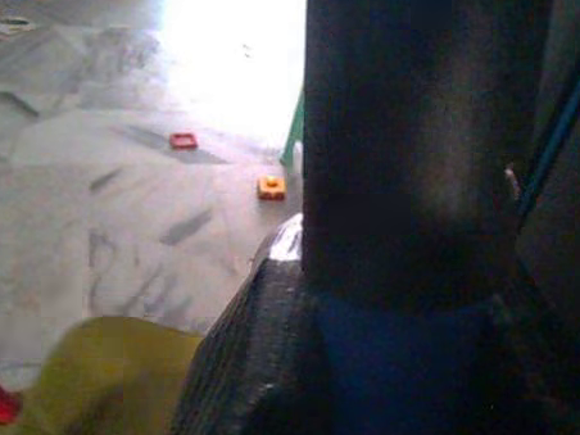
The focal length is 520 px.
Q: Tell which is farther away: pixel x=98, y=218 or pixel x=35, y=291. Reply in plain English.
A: Farther: pixel x=98, y=218
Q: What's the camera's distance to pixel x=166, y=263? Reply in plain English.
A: Depth: 1147 millimetres.
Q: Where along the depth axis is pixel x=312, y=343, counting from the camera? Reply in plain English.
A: Somewhere near 60 millimetres.
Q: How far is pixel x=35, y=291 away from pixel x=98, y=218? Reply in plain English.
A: About 232 millimetres apart.
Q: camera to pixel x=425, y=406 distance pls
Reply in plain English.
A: Depth: 63 millimetres.
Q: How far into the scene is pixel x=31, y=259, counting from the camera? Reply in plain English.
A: 1120 millimetres from the camera.
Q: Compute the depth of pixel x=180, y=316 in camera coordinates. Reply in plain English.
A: That's 1042 millimetres.
